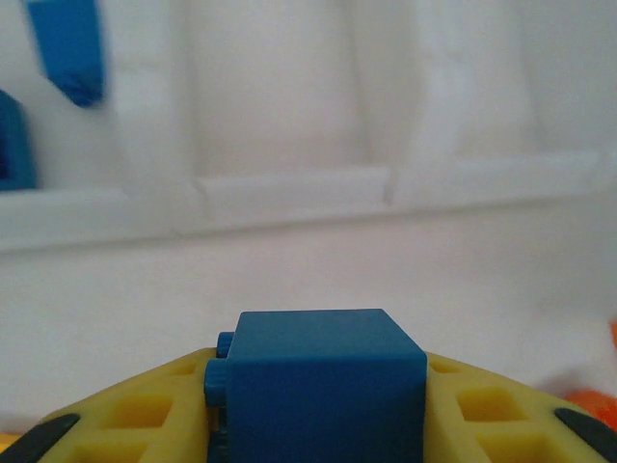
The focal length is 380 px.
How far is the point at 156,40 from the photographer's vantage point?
0.139 meters

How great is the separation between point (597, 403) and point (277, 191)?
0.216m

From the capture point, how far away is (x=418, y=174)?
0.181 meters

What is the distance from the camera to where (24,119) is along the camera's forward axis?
0.196 m

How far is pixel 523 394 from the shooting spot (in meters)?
0.069

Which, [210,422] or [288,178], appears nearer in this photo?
[210,422]

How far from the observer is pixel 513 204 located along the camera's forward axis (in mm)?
242

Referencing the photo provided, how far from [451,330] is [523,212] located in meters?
0.090

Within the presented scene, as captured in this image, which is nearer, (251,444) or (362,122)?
(251,444)

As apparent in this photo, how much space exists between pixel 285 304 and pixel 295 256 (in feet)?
0.090

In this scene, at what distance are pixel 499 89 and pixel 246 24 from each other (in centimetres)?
16.6

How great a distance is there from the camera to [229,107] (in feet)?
0.714

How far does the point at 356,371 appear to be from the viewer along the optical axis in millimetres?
72

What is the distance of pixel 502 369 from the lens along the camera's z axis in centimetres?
22.7

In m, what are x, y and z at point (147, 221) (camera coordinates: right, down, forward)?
(-0.073, -0.004, 0.170)

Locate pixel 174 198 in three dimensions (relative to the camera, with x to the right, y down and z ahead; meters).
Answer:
(-0.059, -0.014, 0.165)

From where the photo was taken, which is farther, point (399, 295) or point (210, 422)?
point (399, 295)

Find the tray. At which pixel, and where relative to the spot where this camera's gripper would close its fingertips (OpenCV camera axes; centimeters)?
(289, 188), offset (-1.1, -5.5, 8.3)

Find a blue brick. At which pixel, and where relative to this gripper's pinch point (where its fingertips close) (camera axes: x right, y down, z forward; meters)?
(318, 386), offset (0.000, -0.005, -0.022)
